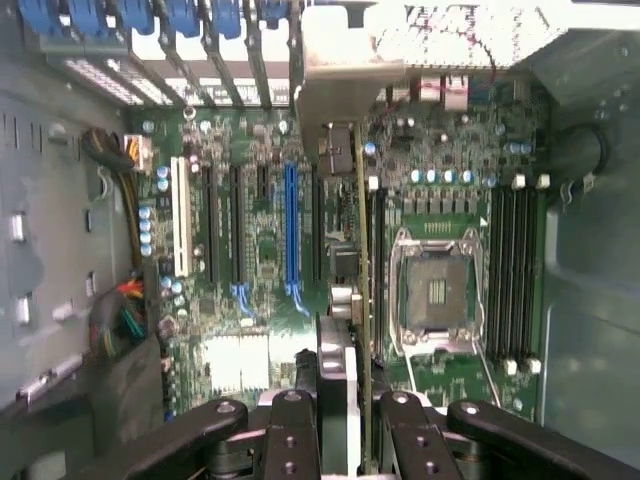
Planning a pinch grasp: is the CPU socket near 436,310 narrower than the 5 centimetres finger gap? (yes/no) no
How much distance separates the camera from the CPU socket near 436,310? 31.7 centimetres, roughly.
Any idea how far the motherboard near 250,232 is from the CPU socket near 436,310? Roughly 16.0 centimetres in a straight line.
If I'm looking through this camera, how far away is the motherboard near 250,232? I'd say 30.3 centimetres.
